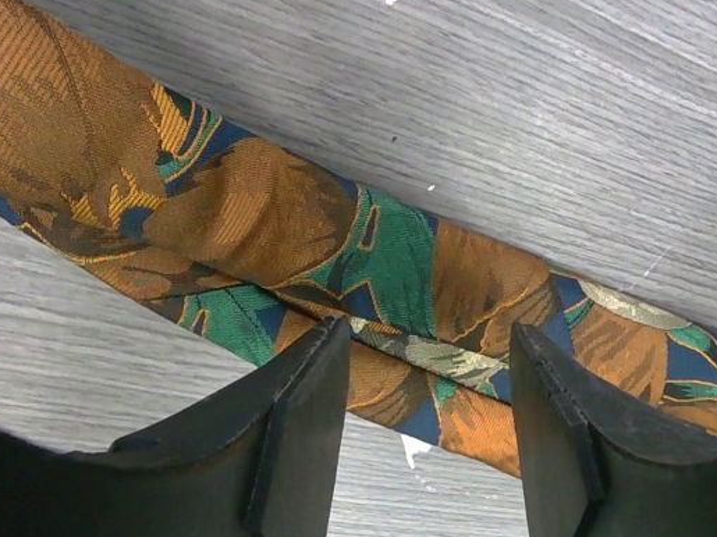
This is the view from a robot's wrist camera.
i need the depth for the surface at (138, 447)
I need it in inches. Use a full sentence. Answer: The surface at (138, 447) sits 2.9 inches from the camera.
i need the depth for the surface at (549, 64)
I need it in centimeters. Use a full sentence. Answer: Relative to the camera, the surface at (549, 64) sits at a depth of 14.2 centimeters.
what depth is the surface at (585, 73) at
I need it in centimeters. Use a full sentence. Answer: Looking through the camera, the surface at (585, 73) is about 14.4 centimeters away.
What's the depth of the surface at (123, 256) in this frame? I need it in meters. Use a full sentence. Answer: Seen from the camera, the surface at (123, 256) lies at a depth of 0.147 meters.
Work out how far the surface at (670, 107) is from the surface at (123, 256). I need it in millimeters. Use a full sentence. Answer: Measured in 3D, the distance from the surface at (670, 107) to the surface at (123, 256) is 142 millimeters.
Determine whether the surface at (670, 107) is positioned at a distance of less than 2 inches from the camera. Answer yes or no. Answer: No.
